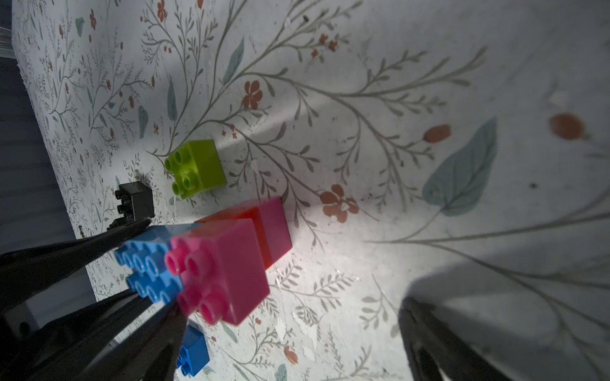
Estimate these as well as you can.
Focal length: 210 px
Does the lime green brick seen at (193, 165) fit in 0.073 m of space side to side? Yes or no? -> Yes.
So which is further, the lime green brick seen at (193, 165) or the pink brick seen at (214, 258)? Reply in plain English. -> The lime green brick, by depth.
